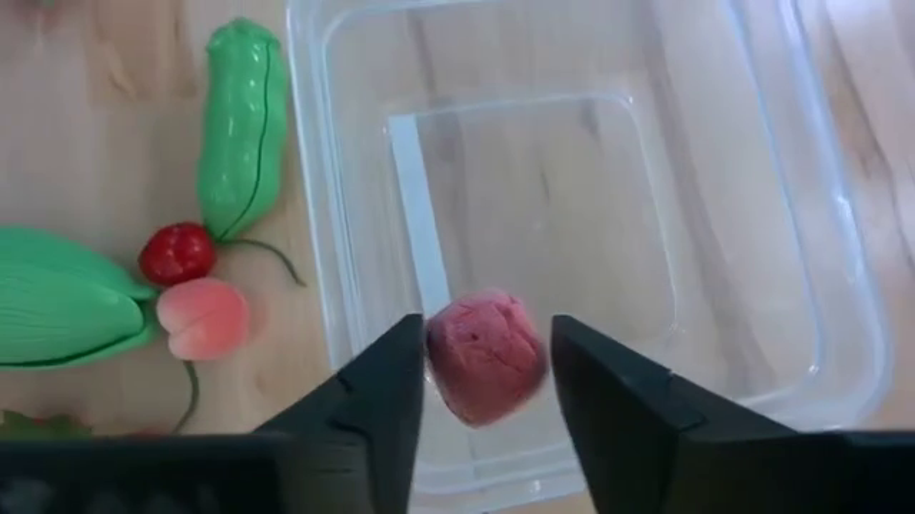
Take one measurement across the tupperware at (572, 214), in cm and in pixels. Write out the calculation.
Actual size ≈ 25.5 cm
Edges: (310, 214), (852, 214)
Size in the image = 852 - 310 = 542 px
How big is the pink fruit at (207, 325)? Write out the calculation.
Actual size ≈ 3.0 cm
Edges: (192, 280), (218, 357)
Size in the image = √((218 - 192)² + (357 - 280)²) = 81 px
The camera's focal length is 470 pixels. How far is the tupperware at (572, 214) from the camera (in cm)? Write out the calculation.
Depth = focal length × actual size / size in the image = 470 × 25.5 / 542 = 22.1 cm
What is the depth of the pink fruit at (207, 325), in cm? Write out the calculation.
Depth = focal length × actual size / size in the image = 470 × 3.0 / 81 = 17.4 cm
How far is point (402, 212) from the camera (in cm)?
20.0
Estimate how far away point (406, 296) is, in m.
0.196
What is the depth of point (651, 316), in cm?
20.6
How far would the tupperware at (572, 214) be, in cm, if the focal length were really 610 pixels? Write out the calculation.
Depth = focal length × actual size / size in the image = 610 × 25.5 / 542 = 28.7 cm
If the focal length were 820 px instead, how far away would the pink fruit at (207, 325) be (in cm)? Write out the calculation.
Depth = focal length × actual size / size in the image = 820 × 3.0 / 81 = 30.4 cm
